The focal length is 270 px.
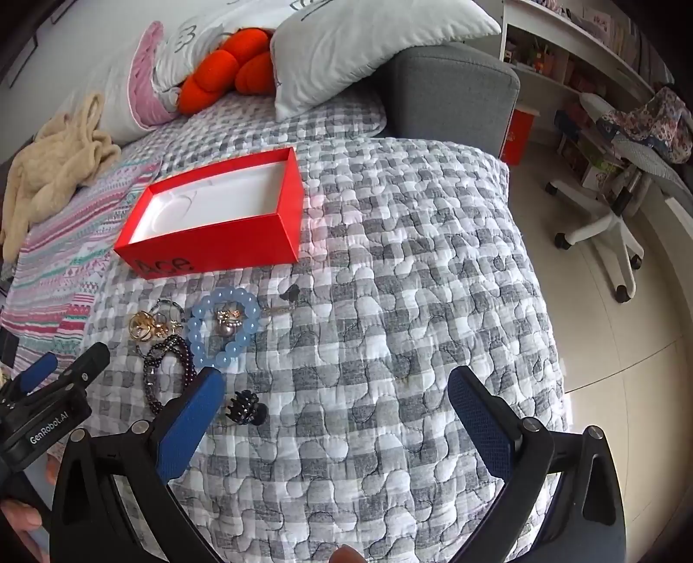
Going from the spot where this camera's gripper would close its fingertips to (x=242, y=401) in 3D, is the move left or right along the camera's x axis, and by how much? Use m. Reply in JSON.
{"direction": "left", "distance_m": 0.062}

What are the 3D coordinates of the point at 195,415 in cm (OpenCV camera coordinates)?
(-5.0, 4.3, 7.7)

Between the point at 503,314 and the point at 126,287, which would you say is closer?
the point at 503,314

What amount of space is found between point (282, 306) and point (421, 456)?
0.15 metres

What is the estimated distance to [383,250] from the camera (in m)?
0.22

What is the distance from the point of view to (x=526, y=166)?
0.90 metres

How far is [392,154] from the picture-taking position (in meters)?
0.29

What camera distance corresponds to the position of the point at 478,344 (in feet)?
0.57

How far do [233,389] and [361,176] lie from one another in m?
0.24

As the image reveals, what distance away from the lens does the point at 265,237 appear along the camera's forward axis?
0.19 metres

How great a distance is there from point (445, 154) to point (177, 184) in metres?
0.32

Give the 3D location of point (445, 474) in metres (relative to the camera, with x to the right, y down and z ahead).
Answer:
(0.067, 0.115, 0.130)

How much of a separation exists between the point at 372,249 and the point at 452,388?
0.479 ft

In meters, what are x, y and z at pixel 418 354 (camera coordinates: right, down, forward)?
(0.055, 0.042, 0.174)

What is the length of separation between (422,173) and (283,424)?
0.908 ft

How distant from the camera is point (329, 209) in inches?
9.88

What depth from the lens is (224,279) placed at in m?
0.22

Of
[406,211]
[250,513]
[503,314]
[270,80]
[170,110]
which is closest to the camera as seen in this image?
[250,513]

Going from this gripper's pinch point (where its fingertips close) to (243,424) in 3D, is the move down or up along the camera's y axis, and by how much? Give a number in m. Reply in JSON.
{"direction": "down", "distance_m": 0.049}

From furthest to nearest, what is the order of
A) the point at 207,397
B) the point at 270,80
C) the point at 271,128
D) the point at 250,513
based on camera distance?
the point at 270,80 > the point at 271,128 > the point at 250,513 > the point at 207,397

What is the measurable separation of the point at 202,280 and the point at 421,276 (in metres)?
0.20

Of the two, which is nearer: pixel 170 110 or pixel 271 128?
pixel 271 128

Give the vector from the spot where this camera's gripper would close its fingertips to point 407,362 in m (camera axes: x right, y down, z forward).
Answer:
(0.045, 0.011, 0.044)

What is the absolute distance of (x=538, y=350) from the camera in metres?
0.17

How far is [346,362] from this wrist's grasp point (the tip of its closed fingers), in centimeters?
4.8

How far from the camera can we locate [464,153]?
11.34 inches

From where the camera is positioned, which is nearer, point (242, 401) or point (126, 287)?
point (242, 401)
